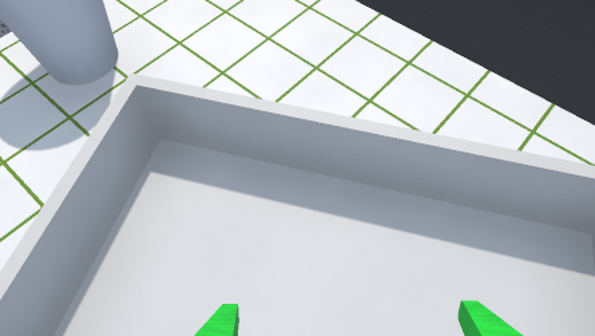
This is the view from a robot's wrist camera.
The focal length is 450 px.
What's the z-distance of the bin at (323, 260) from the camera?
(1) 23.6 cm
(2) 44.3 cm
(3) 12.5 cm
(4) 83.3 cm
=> 1
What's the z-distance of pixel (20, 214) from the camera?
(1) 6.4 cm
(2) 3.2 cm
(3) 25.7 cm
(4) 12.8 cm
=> 3
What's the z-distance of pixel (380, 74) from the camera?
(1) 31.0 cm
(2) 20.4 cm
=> 1
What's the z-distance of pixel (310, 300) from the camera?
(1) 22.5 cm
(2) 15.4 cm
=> 1
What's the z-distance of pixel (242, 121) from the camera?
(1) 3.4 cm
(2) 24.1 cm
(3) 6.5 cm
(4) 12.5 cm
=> 2
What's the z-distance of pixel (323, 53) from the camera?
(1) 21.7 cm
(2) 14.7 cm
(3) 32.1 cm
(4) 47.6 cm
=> 3
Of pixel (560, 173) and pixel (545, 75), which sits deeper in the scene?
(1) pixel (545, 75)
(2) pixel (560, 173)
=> 1
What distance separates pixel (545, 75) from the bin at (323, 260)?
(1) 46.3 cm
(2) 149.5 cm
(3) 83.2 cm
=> 2
